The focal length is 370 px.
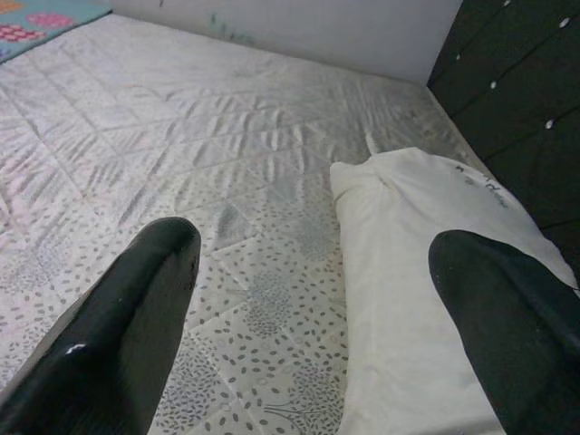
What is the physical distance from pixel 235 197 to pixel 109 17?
3.373ft

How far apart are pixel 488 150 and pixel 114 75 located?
100.8 centimetres

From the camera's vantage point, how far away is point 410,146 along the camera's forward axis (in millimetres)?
1023

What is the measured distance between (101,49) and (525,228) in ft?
3.765

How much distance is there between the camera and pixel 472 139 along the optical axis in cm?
108.6

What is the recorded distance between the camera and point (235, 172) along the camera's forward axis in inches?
29.02

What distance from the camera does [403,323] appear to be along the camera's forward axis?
373 millimetres

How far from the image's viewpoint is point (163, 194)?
0.639m

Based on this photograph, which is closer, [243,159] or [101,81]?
[243,159]

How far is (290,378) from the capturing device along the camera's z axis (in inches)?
17.32

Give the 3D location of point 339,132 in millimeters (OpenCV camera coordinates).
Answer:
(111, -227, 985)

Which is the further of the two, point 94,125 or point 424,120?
point 424,120

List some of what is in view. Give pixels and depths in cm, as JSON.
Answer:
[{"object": "pillow", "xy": [408, 299], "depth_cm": 39.3}]

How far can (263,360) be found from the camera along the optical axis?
44.9 cm

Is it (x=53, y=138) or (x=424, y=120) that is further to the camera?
(x=424, y=120)

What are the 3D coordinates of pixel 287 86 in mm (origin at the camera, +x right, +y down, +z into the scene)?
(-30, -410, 1151)

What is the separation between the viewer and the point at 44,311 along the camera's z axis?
0.437 m

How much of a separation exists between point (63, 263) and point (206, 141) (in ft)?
1.303
